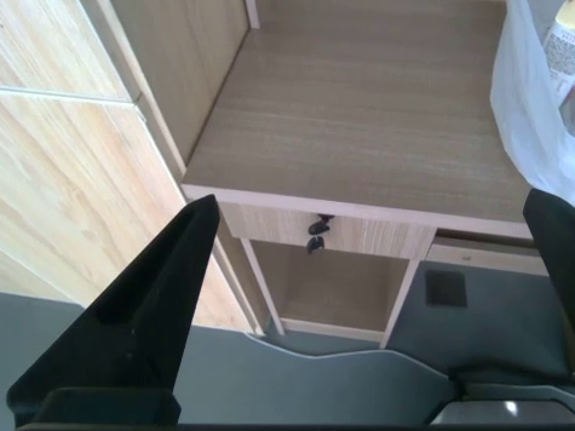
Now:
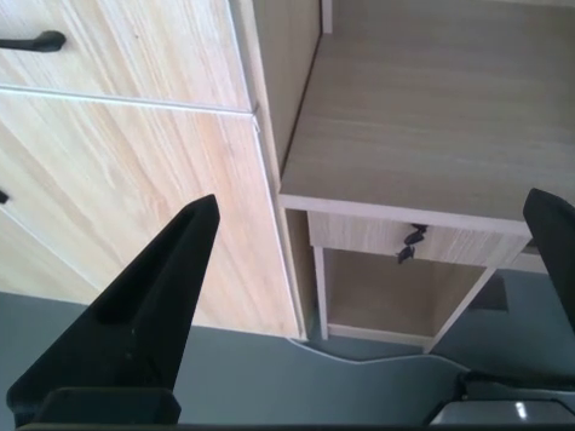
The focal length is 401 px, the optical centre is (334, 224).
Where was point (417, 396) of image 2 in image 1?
[370, 390]
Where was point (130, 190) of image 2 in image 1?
[45, 181]
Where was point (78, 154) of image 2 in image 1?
out of view
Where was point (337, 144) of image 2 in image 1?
[245, 136]
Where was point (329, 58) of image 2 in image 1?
[253, 53]
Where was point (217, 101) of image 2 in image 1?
[97, 90]
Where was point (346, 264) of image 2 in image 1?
[302, 259]
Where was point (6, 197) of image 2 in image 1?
out of view
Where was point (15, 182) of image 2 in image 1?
out of view
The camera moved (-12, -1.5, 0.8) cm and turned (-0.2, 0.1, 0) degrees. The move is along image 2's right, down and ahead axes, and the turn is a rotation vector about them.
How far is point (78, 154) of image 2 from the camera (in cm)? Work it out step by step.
Same point in image 1: out of view, so can't triangulate
Depth by eye ≈ 46.9 cm
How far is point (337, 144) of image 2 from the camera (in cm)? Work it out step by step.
Same point in image 1: (245, 136)
Lens distortion: small
Corrected for the turn = (245, 136) rotated by (0.2, -0.1, 0) degrees = (244, 134)
Shift in x = 244 - 337 = -93 px
Pixels from centre = 244 - 334 = -90 px
Depth = (focal length × move right - pixels from centre × move ahead) / shift = (401 × (-12) - (-90) × 0.8) / (-93) = (-4812 - (-72)) / (-93) = -4740 / (-93) = 51.0 cm
